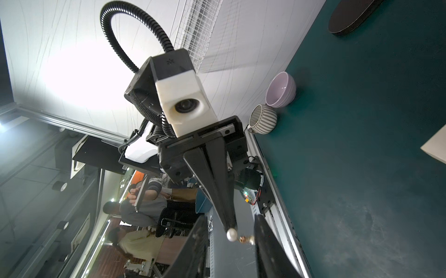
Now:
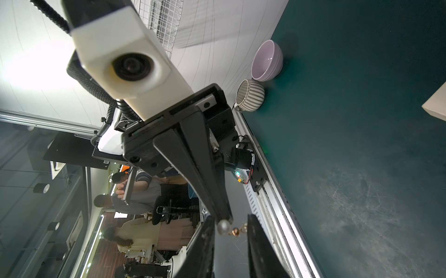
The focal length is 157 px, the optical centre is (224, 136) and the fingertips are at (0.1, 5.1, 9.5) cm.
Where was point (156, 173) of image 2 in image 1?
[178, 182]
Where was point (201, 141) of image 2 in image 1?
[220, 160]
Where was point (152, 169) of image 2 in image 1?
[176, 176]
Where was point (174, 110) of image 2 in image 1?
[201, 132]
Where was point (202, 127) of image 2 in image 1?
[222, 149]
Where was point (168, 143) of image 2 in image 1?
[195, 158]
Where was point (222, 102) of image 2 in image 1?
[239, 131]
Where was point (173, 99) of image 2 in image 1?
[203, 125]
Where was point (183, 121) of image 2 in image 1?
[208, 143]
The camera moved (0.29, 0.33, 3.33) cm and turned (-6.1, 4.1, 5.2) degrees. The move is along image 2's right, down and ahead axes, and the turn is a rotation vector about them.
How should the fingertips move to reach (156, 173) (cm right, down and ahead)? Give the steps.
Same point in image 1: (178, 182)
Lens distortion: small
Corrected for the turn = (178, 182) rotated by (6.1, -4.1, -5.2) degrees = (171, 170)
Disparity in x = 171 - 156 = 15 px
Pixels from centre = 171 - 224 = -53 px
Depth = (focal length * move right - pixels from centre * move ahead) / disparity = (157 * 0.29 - (-53) * 3.33) / 15 = (45.53 - (-176.49)) / 15 = 222.02 / 15 = 14.8 cm
Right of the camera ≈ -6.5 cm
Down from the camera ≈ 3.3 cm
Offset = (right, down, depth) - fingertips = (-6.5, 3.3, 14.8) - (0.1, 5.1, 9.5) = (-6.6, -1.8, 5.3) cm
Is that point where the fingertips would close? no
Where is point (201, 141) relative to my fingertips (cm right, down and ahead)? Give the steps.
Same point in image 1: (220, 160)
Lens distortion: small
Corrected for the turn = (220, 160) rotated by (6.1, -4.1, -5.2) degrees = (210, 144)
Disparity in x = 210 - 201 = 9 px, too small to triangulate
Estimated depth ≈ 11.3 cm
Right of the camera = (x - centre x) * depth / focal length = (201 - 224) * 11.3 / 157 = -1.7 cm
Down from the camera = (y - centre y) * depth / focal length = (141 - 136) * 11.3 / 157 = 0.4 cm
Offset = (right, down, depth) - fingertips = (-1.7, 0.4, 11.3) - (0.1, 5.1, 9.5) = (-1.8, -4.7, 1.8) cm
Is that point where the fingertips would close? no
